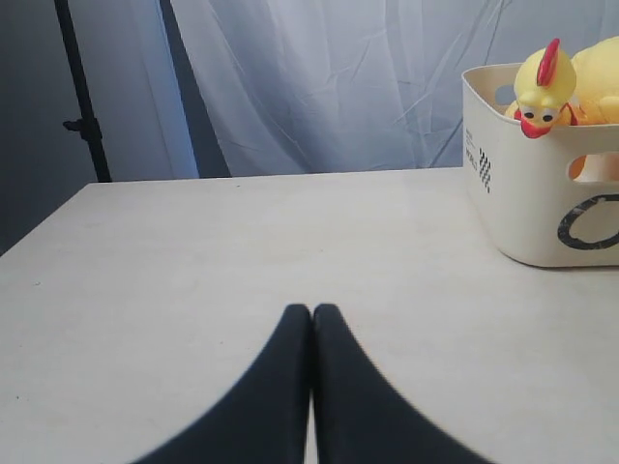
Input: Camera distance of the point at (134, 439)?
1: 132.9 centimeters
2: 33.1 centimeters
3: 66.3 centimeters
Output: 2
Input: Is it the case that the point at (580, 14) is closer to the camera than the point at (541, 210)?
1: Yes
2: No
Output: 2
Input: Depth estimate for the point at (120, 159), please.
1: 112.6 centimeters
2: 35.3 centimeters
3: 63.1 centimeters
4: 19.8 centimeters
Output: 1
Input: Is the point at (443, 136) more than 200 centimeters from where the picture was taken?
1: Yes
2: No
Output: 2
